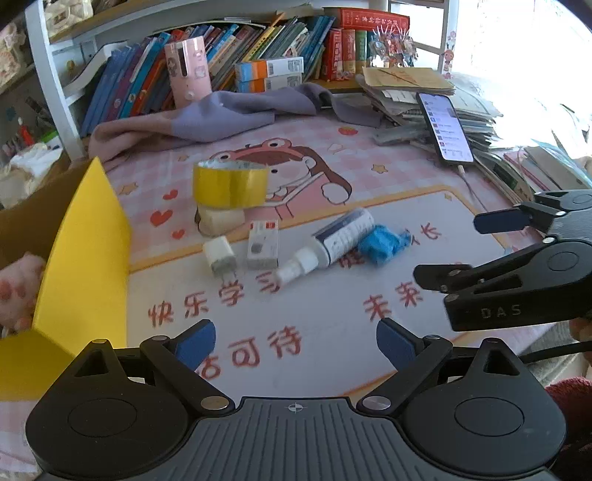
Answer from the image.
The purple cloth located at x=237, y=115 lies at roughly 45.4 cm from the camera.
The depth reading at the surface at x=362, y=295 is 25.3 cm.
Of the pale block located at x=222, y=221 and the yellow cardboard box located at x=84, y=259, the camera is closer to the yellow cardboard box.
